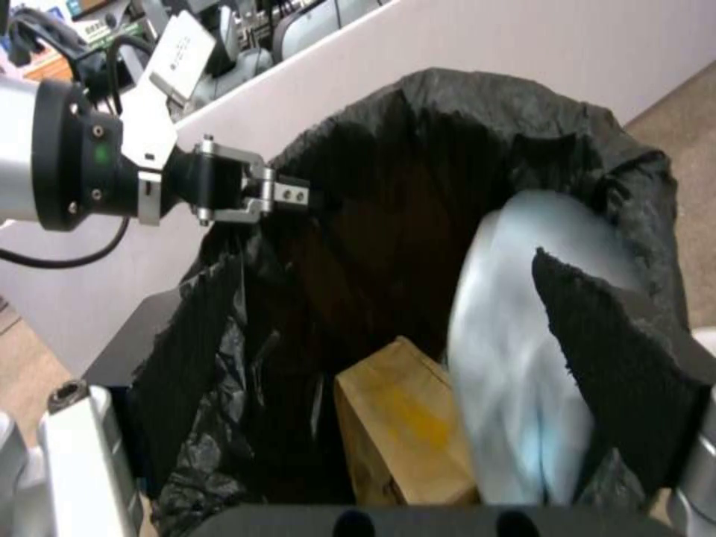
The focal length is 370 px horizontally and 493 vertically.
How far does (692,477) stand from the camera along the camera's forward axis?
0.071 metres

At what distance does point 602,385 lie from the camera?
0.093 metres

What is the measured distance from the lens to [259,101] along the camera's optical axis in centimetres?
56.2

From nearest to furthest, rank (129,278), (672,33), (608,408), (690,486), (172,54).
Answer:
(690,486) < (608,408) < (172,54) < (129,278) < (672,33)

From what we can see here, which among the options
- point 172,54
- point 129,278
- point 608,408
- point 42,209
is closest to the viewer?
point 608,408

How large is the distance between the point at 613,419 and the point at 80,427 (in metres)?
0.116

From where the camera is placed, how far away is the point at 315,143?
28.7 cm

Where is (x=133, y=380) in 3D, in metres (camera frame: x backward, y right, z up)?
(-0.072, -0.045, -0.016)

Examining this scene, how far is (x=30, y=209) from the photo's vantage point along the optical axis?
21.8 cm

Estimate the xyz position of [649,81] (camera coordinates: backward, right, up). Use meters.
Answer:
(-0.871, 0.702, 0.341)

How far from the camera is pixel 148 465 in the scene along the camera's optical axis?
7.6cm

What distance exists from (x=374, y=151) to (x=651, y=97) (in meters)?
0.964

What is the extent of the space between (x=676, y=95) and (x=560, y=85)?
1.305ft

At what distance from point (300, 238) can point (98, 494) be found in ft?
0.879

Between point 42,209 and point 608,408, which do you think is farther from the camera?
point 42,209

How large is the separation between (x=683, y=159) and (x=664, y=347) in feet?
3.121

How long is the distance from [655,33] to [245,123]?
92.4 centimetres

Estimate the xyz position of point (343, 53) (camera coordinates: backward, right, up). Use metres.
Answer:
(-0.587, -0.024, 0.263)

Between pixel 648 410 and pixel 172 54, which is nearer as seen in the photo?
pixel 648 410

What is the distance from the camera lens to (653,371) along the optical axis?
78 millimetres

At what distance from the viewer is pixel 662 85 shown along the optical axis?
893 mm

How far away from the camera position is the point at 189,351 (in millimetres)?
94
